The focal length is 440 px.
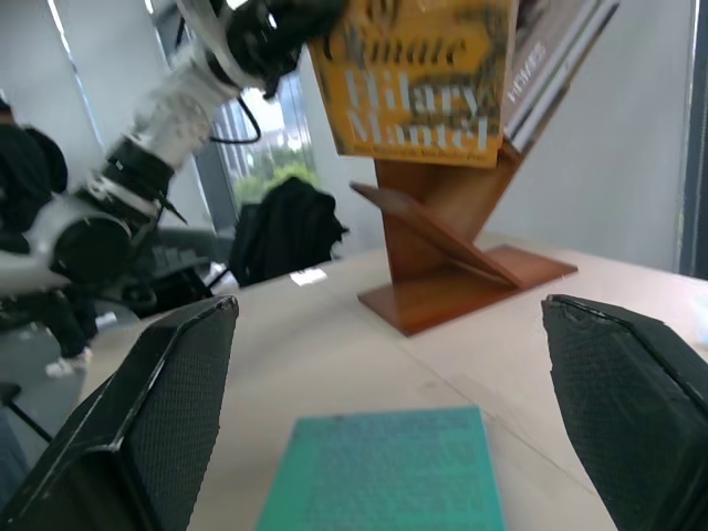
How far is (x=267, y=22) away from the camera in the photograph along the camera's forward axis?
1.032 ft

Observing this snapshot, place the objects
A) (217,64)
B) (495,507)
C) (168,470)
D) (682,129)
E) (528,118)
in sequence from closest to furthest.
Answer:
1. (168,470)
2. (495,507)
3. (217,64)
4. (528,118)
5. (682,129)

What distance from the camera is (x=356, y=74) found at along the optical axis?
34.5 centimetres

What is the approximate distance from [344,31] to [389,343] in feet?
1.08

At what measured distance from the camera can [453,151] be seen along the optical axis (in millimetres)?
373

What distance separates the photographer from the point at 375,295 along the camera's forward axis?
2.077ft

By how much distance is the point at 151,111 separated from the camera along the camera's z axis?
37.2cm

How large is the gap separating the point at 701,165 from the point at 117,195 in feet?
2.70

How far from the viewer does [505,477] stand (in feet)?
1.00

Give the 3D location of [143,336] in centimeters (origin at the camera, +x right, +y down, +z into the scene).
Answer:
(-3.6, 1.2, 7.4)

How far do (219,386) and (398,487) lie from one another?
23.6cm

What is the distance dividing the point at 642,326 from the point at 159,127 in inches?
15.56

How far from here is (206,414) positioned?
81 millimetres

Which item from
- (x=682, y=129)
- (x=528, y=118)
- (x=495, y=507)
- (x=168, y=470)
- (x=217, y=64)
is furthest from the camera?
(x=682, y=129)

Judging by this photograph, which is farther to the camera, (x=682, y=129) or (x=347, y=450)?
(x=682, y=129)

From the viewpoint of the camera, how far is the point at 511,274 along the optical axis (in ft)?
1.85

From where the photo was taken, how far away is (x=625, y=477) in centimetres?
6.9

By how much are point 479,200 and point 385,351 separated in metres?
0.22

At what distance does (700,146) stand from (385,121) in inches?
23.91

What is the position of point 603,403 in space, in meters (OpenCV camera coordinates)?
(0.045, 0.024, 0.076)

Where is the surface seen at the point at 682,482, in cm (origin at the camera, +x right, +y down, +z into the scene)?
(4.5, 2.9, 5.8)

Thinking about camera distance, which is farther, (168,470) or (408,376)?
(408,376)
